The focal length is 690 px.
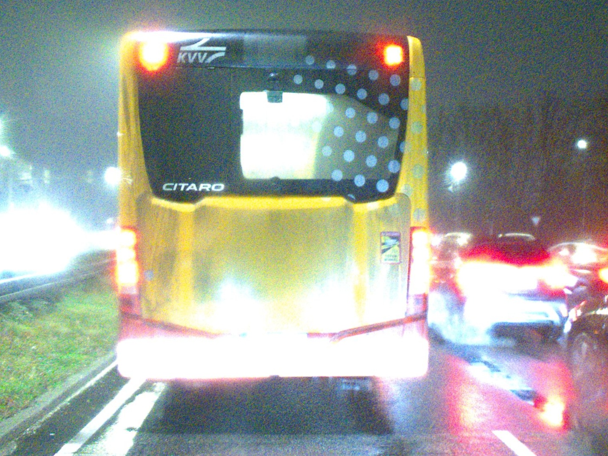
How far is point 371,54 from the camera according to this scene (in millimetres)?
5390

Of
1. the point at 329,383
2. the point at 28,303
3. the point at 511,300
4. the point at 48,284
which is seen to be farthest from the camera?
the point at 48,284

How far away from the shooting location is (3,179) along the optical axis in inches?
2743

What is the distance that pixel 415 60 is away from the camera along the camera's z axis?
17.9ft

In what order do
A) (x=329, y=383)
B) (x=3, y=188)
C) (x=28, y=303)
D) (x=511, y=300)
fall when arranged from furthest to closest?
(x=3, y=188), (x=28, y=303), (x=511, y=300), (x=329, y=383)

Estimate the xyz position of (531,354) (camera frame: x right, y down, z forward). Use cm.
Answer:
(298, 158, 903)

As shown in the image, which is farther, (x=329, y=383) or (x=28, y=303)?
(x=28, y=303)

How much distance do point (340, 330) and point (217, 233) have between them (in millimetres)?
1194

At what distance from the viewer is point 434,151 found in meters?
5.43

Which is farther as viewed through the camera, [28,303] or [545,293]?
[28,303]

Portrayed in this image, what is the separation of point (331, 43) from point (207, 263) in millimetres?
1889

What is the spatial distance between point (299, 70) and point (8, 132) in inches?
2586

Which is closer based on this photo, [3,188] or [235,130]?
[235,130]

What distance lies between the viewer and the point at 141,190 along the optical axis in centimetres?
534

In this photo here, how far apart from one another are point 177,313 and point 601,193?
38.6 metres

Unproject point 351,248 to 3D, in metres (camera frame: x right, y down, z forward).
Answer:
(0.37, 0.15, 5.36)

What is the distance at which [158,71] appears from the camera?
210 inches

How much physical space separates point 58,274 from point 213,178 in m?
7.55

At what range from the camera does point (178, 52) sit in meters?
5.24

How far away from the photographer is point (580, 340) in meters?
6.78

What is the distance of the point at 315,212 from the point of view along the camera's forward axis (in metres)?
5.38

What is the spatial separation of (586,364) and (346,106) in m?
3.52

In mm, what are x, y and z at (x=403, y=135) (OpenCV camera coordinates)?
(780, -692, 5403)
